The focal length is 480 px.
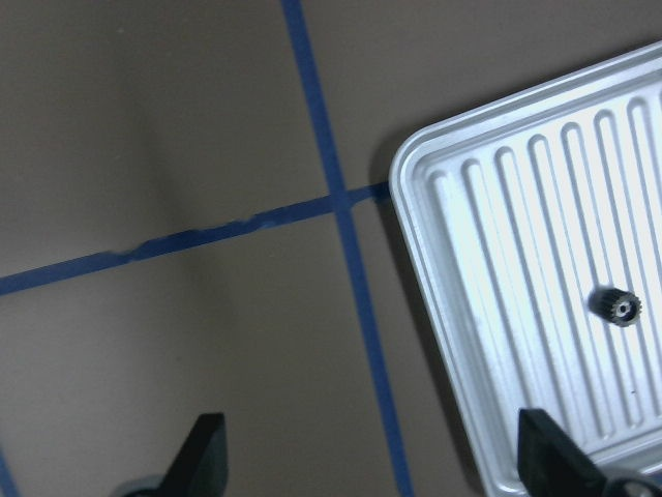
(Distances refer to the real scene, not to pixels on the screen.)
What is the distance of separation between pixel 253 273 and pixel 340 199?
0.224ft

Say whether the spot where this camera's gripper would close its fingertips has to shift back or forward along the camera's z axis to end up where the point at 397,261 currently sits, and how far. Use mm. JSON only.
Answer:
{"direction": "forward", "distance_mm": 133}

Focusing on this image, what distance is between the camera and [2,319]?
0.930 ft

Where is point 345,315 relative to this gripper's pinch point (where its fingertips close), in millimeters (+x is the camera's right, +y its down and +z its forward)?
(-4, -16, 137)

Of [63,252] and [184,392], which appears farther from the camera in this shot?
[184,392]

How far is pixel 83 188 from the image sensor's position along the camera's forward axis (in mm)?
272

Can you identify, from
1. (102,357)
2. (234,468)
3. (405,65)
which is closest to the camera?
(405,65)

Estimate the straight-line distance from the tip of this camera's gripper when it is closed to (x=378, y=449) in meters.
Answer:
0.175

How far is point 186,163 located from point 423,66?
14.5 centimetres

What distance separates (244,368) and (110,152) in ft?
0.488

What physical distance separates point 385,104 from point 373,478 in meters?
0.241

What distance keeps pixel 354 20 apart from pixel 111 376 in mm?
254

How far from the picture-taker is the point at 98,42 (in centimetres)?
25.8

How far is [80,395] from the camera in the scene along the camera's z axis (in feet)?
0.970

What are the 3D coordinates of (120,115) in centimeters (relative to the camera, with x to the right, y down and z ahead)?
(-11.8, -7.4, 26.6)

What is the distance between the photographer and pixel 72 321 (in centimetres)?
28.7

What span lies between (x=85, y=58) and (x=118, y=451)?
0.775ft

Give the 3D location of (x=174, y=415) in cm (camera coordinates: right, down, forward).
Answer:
(-10.0, 10.5, 30.2)

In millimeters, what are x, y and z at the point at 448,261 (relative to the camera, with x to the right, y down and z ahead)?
(70, 8, 293)

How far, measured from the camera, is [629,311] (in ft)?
0.984

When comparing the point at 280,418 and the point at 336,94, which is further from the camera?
the point at 280,418

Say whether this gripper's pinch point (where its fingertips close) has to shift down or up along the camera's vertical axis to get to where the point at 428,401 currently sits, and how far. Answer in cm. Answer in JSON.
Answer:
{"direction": "down", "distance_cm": 4.2}

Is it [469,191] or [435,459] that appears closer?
[469,191]

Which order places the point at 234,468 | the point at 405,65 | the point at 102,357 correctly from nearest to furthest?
the point at 405,65, the point at 102,357, the point at 234,468

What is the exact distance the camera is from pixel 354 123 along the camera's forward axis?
0.275m

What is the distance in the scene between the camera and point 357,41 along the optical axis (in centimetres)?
26.7

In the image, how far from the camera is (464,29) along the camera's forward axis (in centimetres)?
26.9
